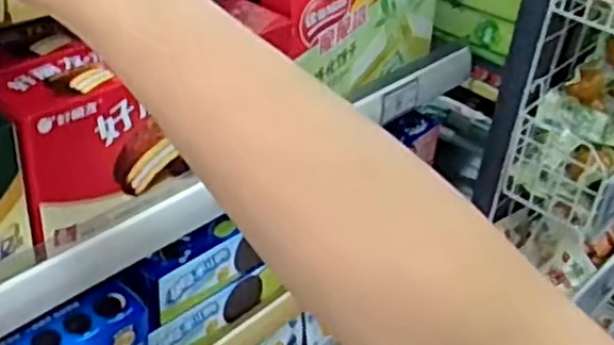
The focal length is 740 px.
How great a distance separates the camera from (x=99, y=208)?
52.0 cm

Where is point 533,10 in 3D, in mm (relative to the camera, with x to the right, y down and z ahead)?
(226, -162, 744)

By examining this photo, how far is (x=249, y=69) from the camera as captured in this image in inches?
10.36

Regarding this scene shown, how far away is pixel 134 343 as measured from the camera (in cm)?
61.3

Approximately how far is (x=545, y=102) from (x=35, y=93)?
21.22 inches

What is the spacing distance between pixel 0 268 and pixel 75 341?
0.111 metres

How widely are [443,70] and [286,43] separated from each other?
261 millimetres

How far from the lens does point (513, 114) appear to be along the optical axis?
80.6cm

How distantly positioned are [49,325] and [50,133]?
187 mm

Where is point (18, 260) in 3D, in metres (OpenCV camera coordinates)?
(-0.193, 0.059, 0.490)

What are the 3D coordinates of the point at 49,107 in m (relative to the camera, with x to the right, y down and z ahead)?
(-0.160, -0.041, 0.453)

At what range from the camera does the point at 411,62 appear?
78.3 centimetres

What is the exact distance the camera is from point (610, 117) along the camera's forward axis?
790mm

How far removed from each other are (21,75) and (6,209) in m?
0.088

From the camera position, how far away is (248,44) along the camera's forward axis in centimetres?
26.7

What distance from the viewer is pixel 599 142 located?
0.794 meters

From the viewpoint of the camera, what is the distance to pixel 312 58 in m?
0.648
